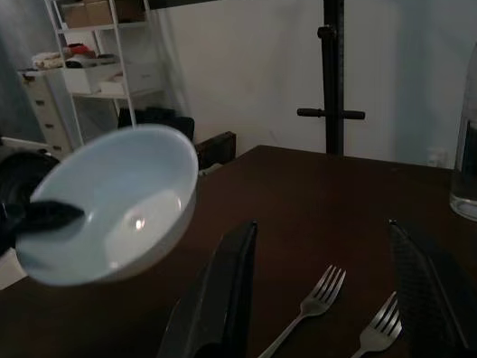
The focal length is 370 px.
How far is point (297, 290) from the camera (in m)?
0.318
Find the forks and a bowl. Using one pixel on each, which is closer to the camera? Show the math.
Forks: at (300, 315), depth ≈ 29.0 cm
Bowl: at (120, 202), depth ≈ 33.5 cm
Compare the depths: 29.0 < 33.5
Answer: forks
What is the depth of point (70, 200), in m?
0.322
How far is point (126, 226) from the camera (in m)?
0.324
